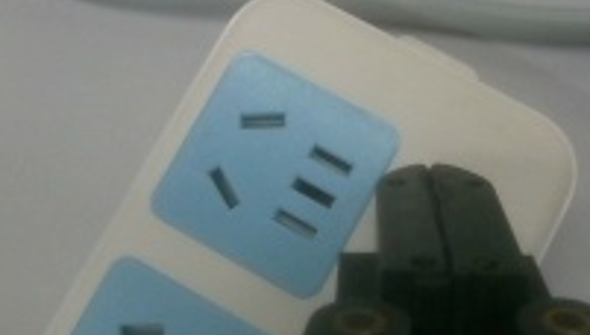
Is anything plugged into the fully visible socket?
No, it's empty.

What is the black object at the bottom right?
The robot's gripper.

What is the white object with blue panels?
A power strip.

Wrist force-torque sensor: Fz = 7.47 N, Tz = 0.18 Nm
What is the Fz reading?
7.47 N

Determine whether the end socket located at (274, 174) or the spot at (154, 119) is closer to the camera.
end socket located at (274, 174)

